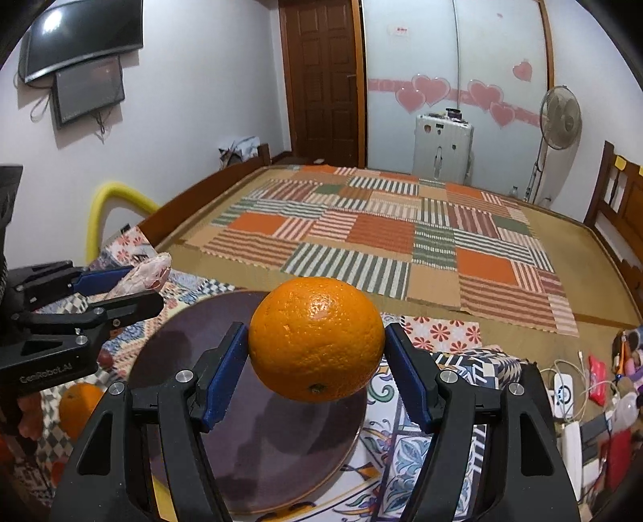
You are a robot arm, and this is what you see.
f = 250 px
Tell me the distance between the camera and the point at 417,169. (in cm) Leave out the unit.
143.1
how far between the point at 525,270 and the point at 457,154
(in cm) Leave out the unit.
101.3
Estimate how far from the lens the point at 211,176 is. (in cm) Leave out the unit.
90.5
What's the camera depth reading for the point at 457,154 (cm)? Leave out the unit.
120.8
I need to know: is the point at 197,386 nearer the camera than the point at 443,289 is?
Yep
